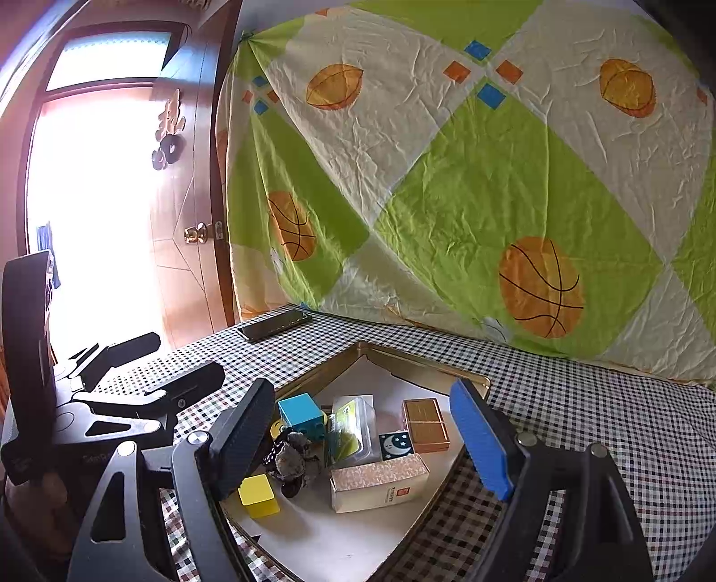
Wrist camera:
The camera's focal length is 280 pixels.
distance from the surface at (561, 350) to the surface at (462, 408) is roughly 40.0 cm
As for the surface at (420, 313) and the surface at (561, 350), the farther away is the surface at (420, 313).
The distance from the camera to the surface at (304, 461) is 19.3 cm.
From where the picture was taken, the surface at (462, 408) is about 10.6 cm away.
